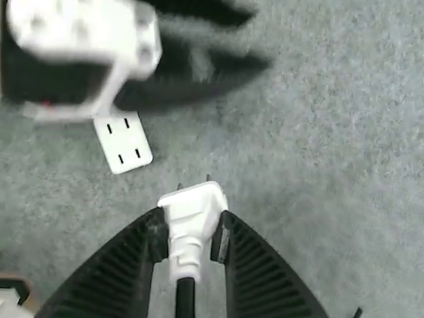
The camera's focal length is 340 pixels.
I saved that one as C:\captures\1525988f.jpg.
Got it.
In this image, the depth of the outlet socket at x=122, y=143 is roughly 9.7 inches.
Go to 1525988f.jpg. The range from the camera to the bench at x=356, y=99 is 12.2 inches.
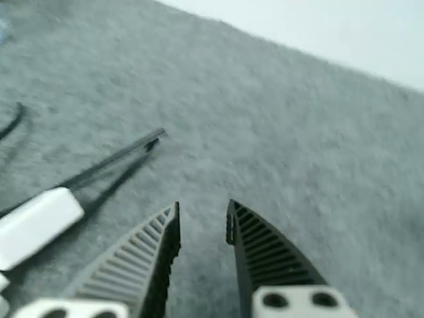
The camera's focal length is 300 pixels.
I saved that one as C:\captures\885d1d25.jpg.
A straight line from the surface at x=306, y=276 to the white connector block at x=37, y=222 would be 4.6 inches long.
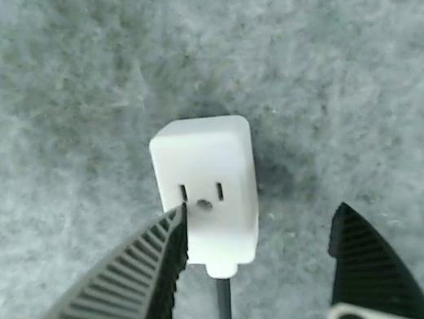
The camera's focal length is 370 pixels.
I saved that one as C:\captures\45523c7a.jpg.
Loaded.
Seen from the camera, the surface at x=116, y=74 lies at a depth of 4.8 inches.
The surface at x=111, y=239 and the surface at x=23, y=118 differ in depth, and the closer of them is the surface at x=23, y=118.
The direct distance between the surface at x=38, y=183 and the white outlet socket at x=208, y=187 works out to 2.6 inches.
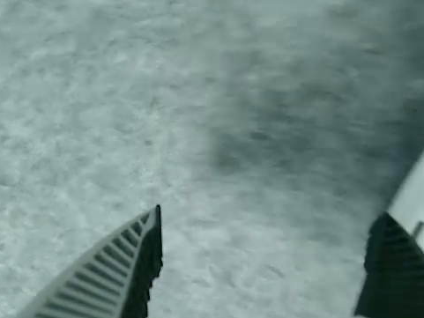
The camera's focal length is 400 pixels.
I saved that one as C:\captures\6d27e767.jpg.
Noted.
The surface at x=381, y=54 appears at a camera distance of 5.4 inches.
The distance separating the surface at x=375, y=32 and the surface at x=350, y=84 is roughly 0.7 inches.
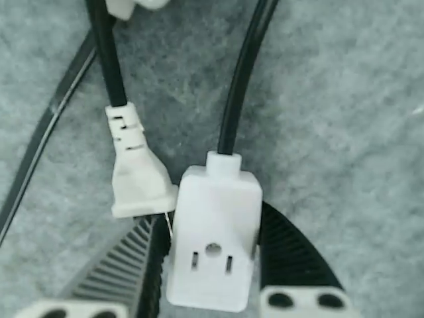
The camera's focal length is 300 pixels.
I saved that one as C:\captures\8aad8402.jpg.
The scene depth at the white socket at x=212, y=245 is 4.5 inches.
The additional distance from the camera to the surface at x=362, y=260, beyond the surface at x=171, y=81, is 1.4 inches.
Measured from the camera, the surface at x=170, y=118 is 5.0 inches away.
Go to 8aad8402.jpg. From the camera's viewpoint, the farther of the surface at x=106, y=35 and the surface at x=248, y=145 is the surface at x=248, y=145.
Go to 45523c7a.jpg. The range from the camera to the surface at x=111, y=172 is 5.5 inches.
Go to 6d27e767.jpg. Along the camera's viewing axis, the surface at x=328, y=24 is 5.4 inches out.
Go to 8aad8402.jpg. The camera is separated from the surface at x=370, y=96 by 4.6 inches.
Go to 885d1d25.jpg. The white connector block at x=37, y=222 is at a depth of 5.4 inches.
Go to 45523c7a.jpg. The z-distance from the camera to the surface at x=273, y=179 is 5.3 inches.
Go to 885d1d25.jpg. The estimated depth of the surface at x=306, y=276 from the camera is 3.3 inches.
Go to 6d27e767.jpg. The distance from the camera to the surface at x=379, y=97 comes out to 5.6 inches.
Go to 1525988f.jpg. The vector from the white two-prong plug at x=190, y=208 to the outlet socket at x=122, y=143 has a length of 5.2 inches.
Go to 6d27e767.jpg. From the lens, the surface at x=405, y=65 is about 5.4 inches away.
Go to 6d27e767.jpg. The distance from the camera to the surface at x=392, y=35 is 5.3 inches.
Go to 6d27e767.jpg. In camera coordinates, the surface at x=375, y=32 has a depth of 5.3 inches.
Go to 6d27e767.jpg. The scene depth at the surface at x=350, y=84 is 5.6 inches.
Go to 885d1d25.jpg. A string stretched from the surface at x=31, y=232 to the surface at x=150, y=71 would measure 6.3 inches.
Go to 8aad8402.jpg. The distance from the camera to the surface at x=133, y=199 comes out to 4.5 inches.
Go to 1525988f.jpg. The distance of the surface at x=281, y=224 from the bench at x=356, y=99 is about 5.1 inches.
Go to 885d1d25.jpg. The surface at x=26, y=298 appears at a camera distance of 5.7 inches.
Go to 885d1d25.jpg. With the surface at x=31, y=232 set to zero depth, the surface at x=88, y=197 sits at 1.6 inches.
